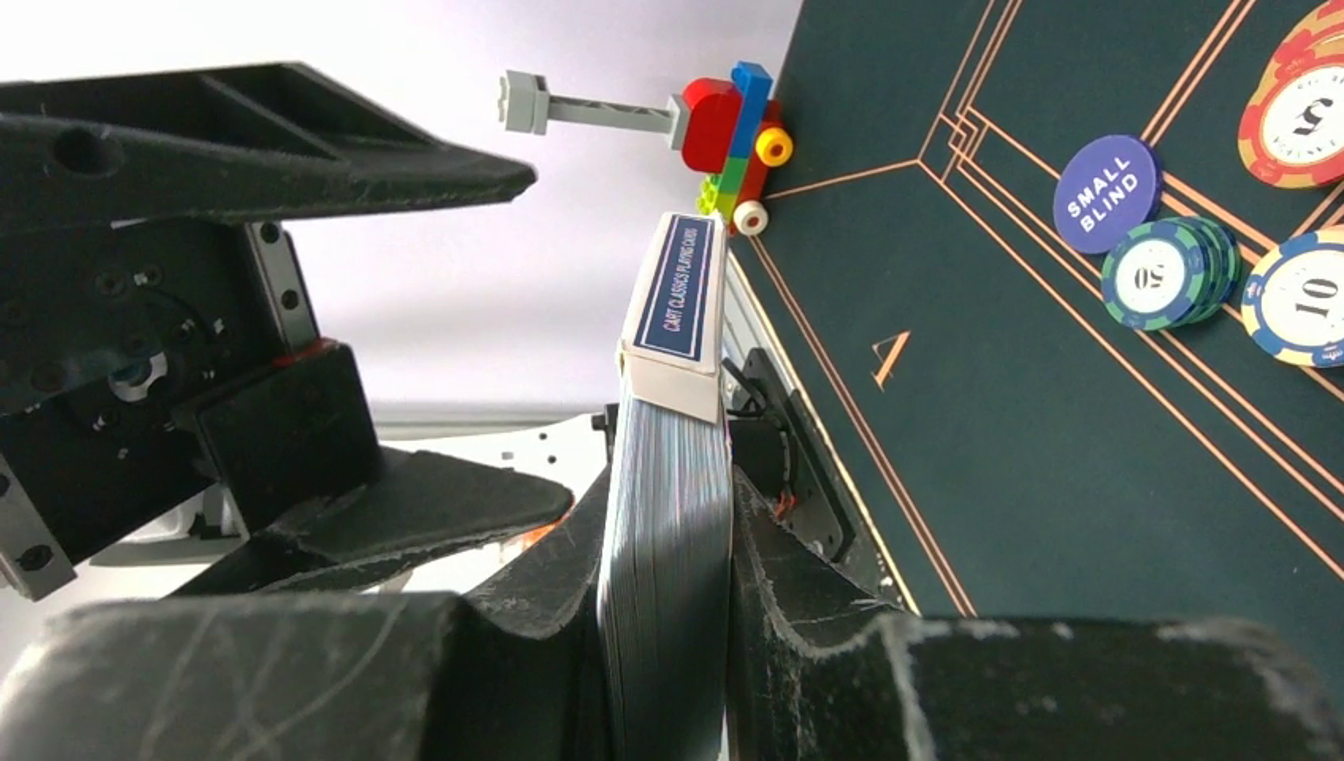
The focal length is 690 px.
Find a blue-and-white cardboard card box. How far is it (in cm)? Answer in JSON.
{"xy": [669, 352], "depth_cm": 12.5}
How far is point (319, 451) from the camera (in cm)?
20.7
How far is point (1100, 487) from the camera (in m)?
0.287
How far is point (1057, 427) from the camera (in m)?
0.307
